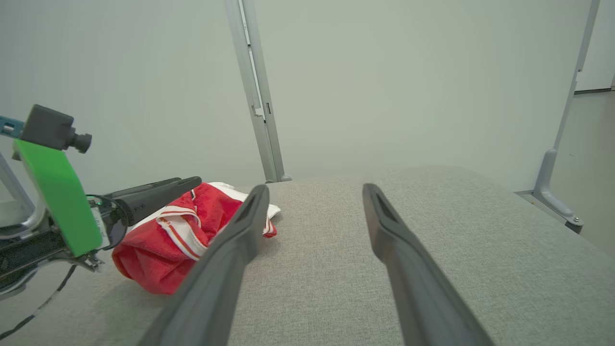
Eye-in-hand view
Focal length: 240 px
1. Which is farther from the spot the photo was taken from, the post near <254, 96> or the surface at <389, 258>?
The post near <254, 96>
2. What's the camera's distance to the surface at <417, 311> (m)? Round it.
0.06 meters
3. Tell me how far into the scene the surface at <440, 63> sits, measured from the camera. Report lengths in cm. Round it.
72 centimeters
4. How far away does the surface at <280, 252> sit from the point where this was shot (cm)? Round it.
32 centimeters
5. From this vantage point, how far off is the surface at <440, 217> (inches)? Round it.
14 inches
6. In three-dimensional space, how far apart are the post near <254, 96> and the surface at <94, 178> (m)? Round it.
0.68 meters
